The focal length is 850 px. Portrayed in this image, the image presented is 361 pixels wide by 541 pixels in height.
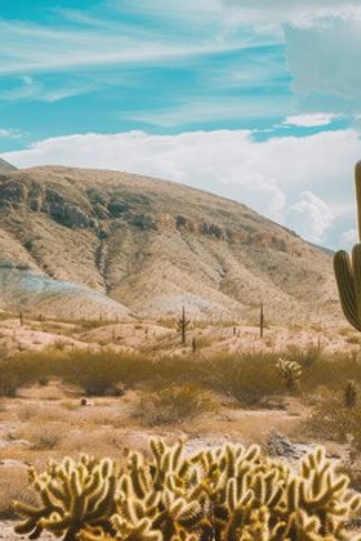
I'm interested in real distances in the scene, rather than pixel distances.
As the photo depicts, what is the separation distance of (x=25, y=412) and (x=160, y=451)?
48.0 ft

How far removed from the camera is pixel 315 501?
5.71 meters

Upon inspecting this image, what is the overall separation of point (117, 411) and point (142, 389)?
367cm

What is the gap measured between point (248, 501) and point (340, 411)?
1079 cm

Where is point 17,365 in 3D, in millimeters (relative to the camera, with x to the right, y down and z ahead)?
(-4777, 2769, 25135)

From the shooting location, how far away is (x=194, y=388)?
20.7 meters

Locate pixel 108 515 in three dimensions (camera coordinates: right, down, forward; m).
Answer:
(-0.47, 1.60, 5.64)

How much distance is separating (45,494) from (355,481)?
7179 mm

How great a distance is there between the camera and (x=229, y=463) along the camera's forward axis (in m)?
6.14

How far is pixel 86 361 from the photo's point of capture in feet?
88.2

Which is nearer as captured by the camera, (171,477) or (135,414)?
(171,477)

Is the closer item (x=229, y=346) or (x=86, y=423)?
(x=86, y=423)

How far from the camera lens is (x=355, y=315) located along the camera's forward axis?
10.1 metres

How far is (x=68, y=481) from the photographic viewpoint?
5695 mm

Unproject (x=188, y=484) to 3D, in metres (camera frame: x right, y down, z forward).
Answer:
(0.06, 1.55, 6.23)

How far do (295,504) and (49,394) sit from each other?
1982 cm

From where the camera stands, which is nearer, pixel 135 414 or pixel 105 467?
pixel 105 467

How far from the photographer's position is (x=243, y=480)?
18.9 feet

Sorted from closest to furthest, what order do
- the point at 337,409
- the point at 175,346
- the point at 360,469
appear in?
the point at 360,469 < the point at 337,409 < the point at 175,346

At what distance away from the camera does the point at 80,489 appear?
5.63m

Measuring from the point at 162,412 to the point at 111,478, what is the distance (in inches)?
538

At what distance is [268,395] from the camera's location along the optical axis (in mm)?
24418

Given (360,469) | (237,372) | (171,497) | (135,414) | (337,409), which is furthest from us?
(237,372)
